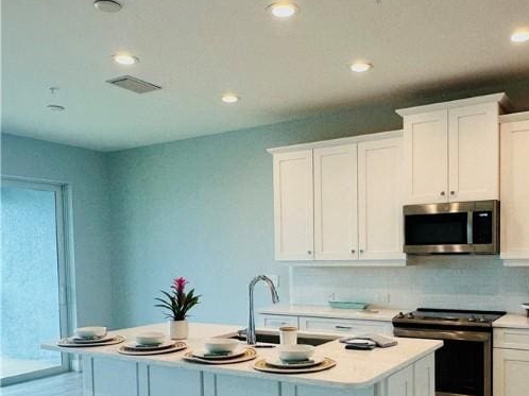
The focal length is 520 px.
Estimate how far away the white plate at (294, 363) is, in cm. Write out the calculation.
Endpoints: (260, 363), (326, 363)
Actual size ≈ 29.1 cm
Apparent size = 326 − 260 = 66 px
Depth = focal length × actual size / apparent size = 520 × 29.1 / 66 = 229.3 cm
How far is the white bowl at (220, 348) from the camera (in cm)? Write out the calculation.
Endpoints: (203, 347), (242, 347)
Actual size ≈ 18.9 cm
Apparent size = 242 − 203 = 39 px
Depth = focal length × actual size / apparent size = 520 × 18.9 / 39 = 252.0 cm
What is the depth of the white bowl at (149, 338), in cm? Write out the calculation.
Endpoints: (134, 340), (165, 339)
Actual size ≈ 16.6 cm
Apparent size = √((165 − 134)² + (340 − 339)²) = 31 px
Depth = focal length × actual size / apparent size = 520 × 16.6 / 31 = 278.5 cm
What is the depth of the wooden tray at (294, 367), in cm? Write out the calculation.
Endpoints: (254, 368), (335, 365)
Actual size ≈ 35.0 cm
Apparent size = √((335 − 254)² + (368 − 365)²) = 81 px
Depth = focal length × actual size / apparent size = 520 × 35.0 / 81 = 224.7 cm
